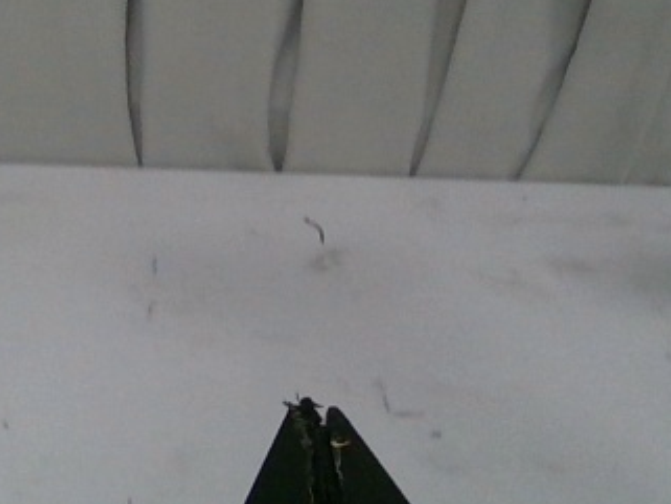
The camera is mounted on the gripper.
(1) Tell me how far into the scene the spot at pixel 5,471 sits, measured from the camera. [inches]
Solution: ~16 in
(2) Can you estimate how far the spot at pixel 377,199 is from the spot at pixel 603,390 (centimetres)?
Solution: ~23 cm
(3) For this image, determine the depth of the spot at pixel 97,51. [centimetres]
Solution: ~59 cm
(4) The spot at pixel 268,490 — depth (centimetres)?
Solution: ~8 cm
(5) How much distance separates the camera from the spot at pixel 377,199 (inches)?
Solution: ~26 in
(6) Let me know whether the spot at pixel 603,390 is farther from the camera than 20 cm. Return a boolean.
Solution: True
